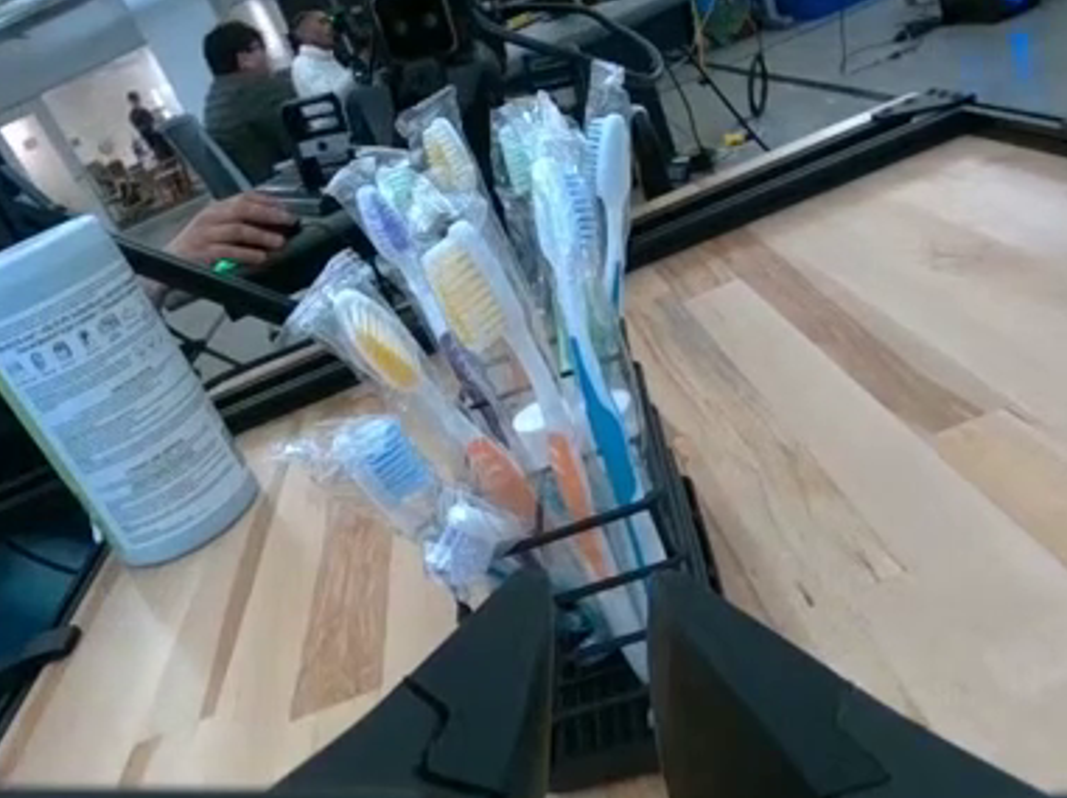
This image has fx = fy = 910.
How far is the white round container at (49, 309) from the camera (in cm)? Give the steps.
Physical span ≈ 21.2 cm
Edge pixels: (11, 251), (205, 542)
Apparent span = √((205 - 11)² + (542 - 251)²) = 350 px
Distance from the camera = focal length · physical span / apparent span = 910 · 21.2 / 350 = 55.1 cm
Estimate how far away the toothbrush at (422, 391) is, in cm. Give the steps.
Physical span ≈ 7.6 cm
Edge pixels: (340, 292), (529, 521)
Apparent span = √((529 - 340)² + (521 - 292)²) = 297 px
Distance from the camera = focal length · physical span / apparent span = 910 · 7.6 / 297 = 23.3 cm
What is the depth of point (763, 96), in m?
4.624
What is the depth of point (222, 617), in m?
0.516
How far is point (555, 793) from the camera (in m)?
0.315
